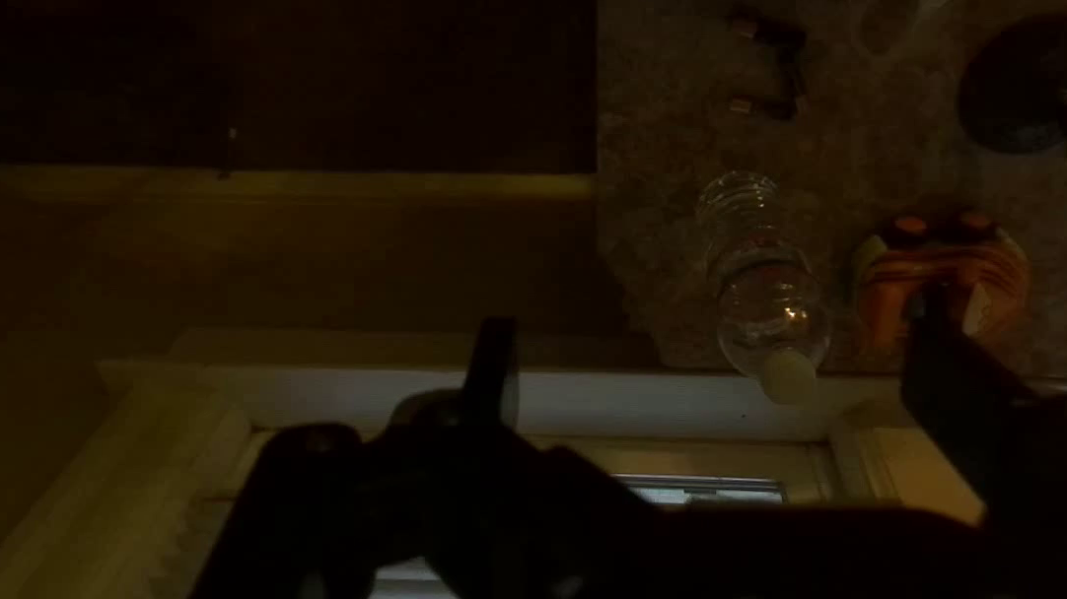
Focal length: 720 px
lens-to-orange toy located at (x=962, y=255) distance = 0.496 m
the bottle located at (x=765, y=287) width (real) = 0.055 m
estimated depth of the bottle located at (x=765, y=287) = 0.403 m
